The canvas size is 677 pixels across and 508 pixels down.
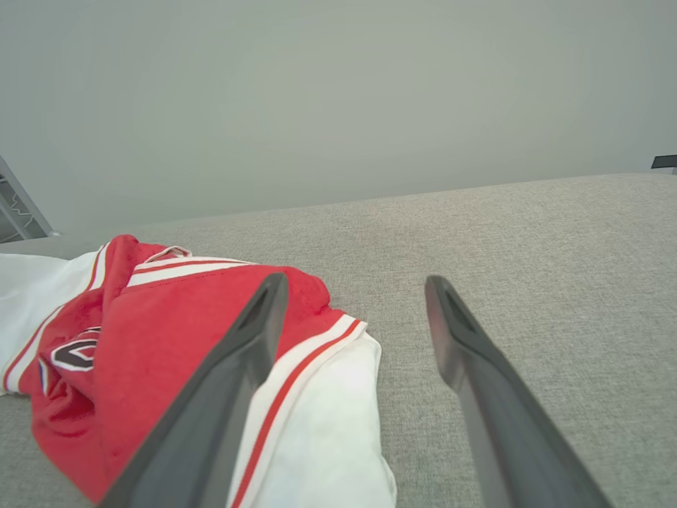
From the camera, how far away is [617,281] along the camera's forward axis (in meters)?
0.219

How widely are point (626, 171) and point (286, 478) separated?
0.649 m

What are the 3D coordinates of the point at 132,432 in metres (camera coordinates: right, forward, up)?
(-0.079, 0.132, -0.068)

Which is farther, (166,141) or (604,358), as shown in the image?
(166,141)

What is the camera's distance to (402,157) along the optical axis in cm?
55.3

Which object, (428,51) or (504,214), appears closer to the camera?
(504,214)

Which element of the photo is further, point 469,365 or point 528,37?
point 528,37

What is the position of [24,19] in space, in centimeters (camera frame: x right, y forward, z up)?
(-46.8, 49.3, 35.0)

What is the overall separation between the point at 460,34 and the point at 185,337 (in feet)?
1.600

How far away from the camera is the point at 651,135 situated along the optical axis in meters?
0.486

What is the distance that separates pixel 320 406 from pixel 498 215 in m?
0.246

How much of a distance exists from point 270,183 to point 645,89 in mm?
573

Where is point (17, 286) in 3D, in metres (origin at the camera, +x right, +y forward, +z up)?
(-0.263, 0.280, -0.026)

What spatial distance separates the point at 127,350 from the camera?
0.513 feet

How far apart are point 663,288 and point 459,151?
0.374m

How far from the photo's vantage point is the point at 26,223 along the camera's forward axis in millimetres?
1579

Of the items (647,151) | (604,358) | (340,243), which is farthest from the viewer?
(647,151)

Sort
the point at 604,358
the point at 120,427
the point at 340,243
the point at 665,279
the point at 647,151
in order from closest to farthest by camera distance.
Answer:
the point at 120,427
the point at 604,358
the point at 665,279
the point at 340,243
the point at 647,151

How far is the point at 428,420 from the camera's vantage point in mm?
164

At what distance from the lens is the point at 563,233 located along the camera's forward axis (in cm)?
27.1

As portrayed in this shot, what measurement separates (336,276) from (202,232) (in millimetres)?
183

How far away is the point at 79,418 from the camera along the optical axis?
162 millimetres

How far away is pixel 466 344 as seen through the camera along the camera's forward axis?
0.081 metres
